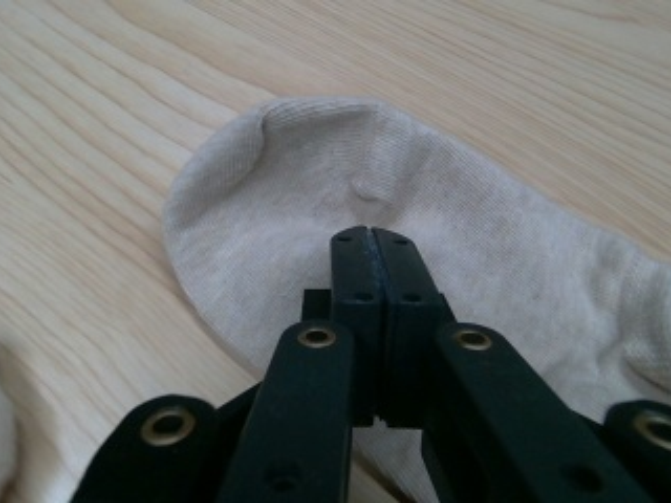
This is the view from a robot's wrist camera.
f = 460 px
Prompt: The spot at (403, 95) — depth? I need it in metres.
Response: 0.144 m

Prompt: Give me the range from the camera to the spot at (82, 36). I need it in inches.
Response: 5.8 in

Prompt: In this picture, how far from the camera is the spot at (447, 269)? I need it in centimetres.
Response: 9.9 cm

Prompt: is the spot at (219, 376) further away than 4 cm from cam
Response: yes

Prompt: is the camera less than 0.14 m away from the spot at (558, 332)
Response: yes

